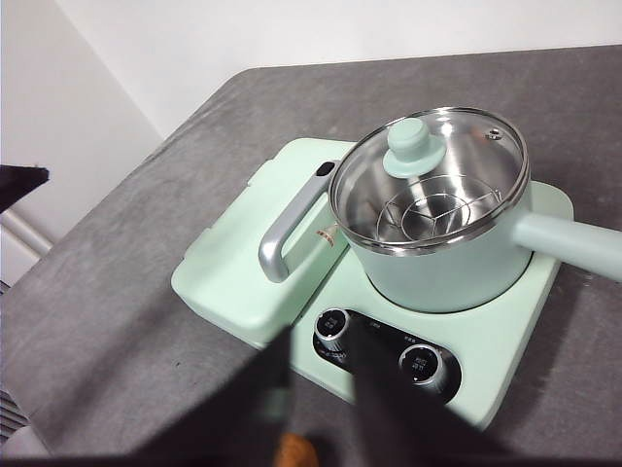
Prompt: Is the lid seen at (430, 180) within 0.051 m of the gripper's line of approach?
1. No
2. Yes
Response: 1. No

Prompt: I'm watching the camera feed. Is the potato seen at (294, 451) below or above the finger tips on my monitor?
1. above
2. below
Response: 2. below

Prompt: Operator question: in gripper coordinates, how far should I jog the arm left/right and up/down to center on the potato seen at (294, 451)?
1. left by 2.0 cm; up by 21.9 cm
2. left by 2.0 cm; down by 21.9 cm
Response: 2. left by 2.0 cm; down by 21.9 cm

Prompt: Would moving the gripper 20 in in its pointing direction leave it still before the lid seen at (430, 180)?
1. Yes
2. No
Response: 2. No

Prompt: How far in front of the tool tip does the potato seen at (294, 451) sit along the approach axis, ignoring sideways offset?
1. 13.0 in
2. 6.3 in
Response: 2. 6.3 in

